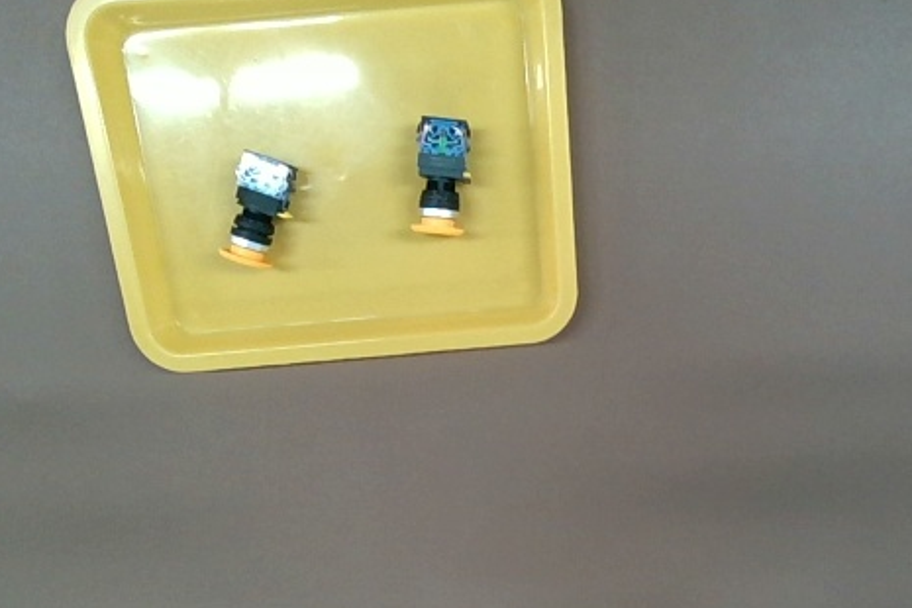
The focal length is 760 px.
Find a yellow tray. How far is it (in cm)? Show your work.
Position in the image: (538, 157)
Edges: (96, 182), (569, 142)
Size in the image = sqrt((569 - 96)^2 + (182 - 142)^2) = 475 px
True size: about 33.7 cm
Depth = focal length * true size / size in the image = 760 * 33.7 / 475 = 53.9 cm
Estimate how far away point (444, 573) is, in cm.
65.3
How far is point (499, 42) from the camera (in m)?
0.539
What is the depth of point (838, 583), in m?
0.663
